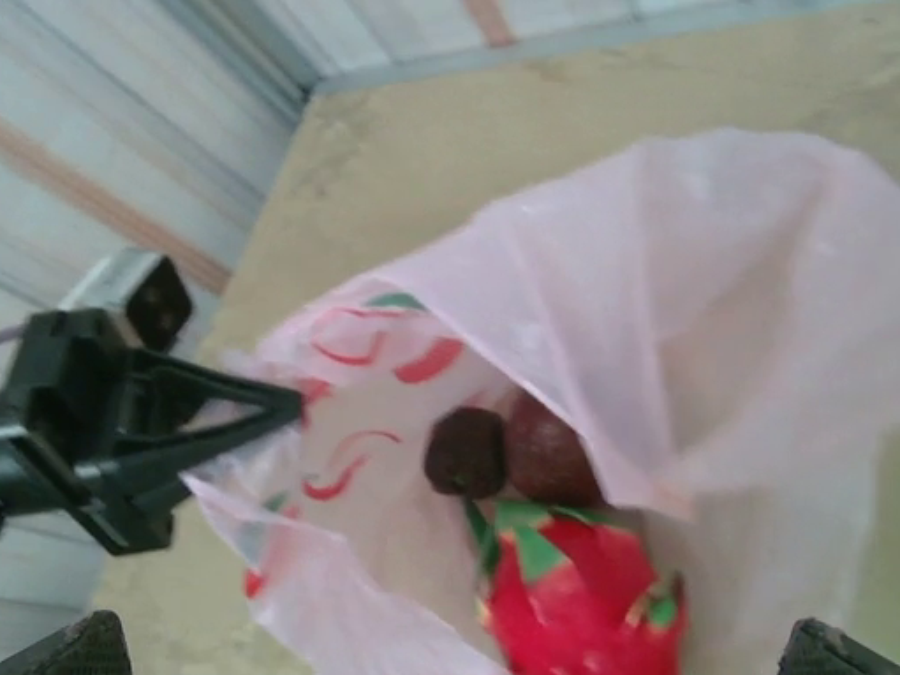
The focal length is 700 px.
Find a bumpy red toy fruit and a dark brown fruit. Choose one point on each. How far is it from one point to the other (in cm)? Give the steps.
Bumpy red toy fruit: pixel (587, 626), depth ≈ 31.3 cm
Dark brown fruit: pixel (465, 462), depth ≈ 42.3 cm
Offset in the image plane ≈ 8.5 cm
Depth offset = 42.3 − 31.3 = 11.0 cm
Straight-line distance = √(offset in the image plane² + depth offset²) = √(8.5² + 11.0²) = 13.9 cm
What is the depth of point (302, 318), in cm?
29.2
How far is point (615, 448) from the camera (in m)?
0.23
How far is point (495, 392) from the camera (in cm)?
46.4
